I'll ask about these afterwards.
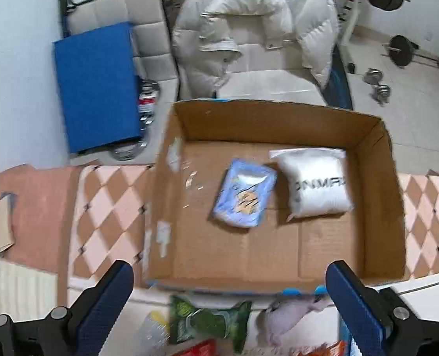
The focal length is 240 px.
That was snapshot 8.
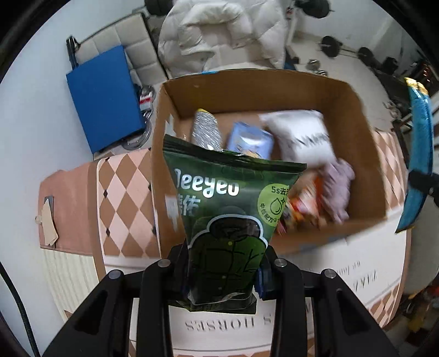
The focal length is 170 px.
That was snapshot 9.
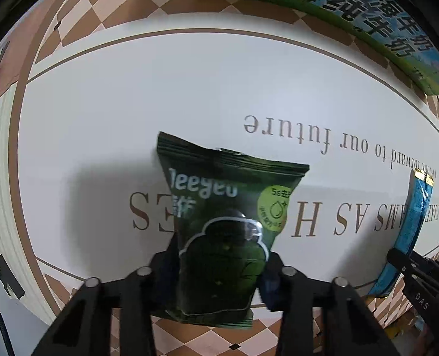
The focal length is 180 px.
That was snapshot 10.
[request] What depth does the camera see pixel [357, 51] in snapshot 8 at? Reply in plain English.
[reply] The distance between the camera and pixel [357, 51] in snapshot 8 comes out to 1.555 m.
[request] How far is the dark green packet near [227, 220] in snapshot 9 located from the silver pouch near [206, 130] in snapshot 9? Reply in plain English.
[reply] The straight-line distance between the dark green packet near [227, 220] in snapshot 9 and the silver pouch near [206, 130] in snapshot 9 is 0.247 m.
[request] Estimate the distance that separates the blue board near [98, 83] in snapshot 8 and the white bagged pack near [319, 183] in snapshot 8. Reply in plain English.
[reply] The blue board near [98, 83] in snapshot 8 and the white bagged pack near [319, 183] in snapshot 8 sit about 0.755 m from each other.
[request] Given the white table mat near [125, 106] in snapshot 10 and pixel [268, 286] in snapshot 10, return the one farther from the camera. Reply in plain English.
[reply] Depth comparison of the white table mat near [125, 106] in snapshot 10 and pixel [268, 286] in snapshot 10: the farther is the white table mat near [125, 106] in snapshot 10.
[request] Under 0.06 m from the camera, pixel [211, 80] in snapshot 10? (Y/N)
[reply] N
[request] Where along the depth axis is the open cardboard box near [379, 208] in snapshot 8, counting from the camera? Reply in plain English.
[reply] The depth at the open cardboard box near [379, 208] in snapshot 8 is 0.309 m.
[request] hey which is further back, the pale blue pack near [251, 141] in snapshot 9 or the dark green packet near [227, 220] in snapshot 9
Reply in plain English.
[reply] Comparing how far the pale blue pack near [251, 141] in snapshot 9 and the dark green packet near [227, 220] in snapshot 9 are from the camera, the farther is the pale blue pack.
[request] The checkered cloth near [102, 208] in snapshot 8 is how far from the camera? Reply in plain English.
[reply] The camera is separated from the checkered cloth near [102, 208] in snapshot 8 by 0.408 m.
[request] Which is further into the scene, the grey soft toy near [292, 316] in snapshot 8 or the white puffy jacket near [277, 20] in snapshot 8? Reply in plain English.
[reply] Of the grey soft toy near [292, 316] in snapshot 8 and the white puffy jacket near [277, 20] in snapshot 8, the one with the larger depth is the white puffy jacket.
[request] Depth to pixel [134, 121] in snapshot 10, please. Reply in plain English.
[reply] The estimated depth of pixel [134, 121] in snapshot 10 from the camera is 0.101 m.
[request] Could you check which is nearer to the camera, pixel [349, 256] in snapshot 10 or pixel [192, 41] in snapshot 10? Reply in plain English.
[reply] In the comparison between pixel [349, 256] in snapshot 10 and pixel [192, 41] in snapshot 10, the closer to the camera is pixel [192, 41] in snapshot 10.
